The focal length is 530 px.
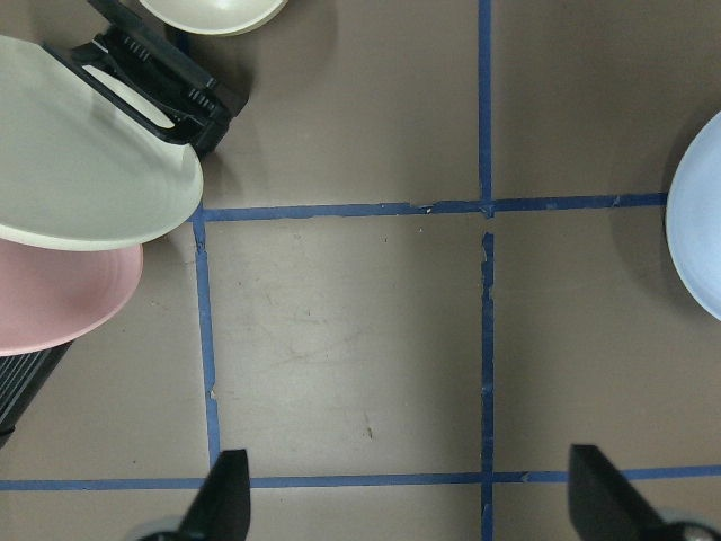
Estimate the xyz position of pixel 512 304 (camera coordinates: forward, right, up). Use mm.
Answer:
(449, 121, -30)

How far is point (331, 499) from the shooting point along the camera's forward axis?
485 millimetres

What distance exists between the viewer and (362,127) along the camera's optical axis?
425 millimetres

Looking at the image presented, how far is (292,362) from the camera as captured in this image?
46.3 centimetres

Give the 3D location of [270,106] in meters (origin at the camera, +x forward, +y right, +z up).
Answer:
(0.424, -0.079, 0.131)

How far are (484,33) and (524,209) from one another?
0.142 m

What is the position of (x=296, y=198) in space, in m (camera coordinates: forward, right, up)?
(0.438, -0.061, 0.058)

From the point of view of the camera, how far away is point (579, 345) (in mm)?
454

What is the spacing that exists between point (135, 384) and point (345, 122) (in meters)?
0.295

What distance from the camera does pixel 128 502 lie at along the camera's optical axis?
491 mm

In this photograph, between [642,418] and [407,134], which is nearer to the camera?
[407,134]

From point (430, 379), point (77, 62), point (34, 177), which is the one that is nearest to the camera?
point (34, 177)

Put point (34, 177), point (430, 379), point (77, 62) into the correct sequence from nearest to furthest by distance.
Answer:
point (34, 177), point (77, 62), point (430, 379)

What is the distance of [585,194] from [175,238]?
0.343m

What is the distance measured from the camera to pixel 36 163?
1.053 ft

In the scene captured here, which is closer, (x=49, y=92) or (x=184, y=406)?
(x=49, y=92)

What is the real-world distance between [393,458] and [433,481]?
0.139 ft

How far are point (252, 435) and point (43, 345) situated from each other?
20.7 cm

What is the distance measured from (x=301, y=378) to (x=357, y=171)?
18.6 centimetres

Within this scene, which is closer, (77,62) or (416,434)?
(77,62)

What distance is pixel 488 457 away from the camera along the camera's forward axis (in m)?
0.473

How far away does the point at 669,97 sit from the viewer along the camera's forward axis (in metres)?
0.416

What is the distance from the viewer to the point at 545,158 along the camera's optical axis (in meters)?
0.427
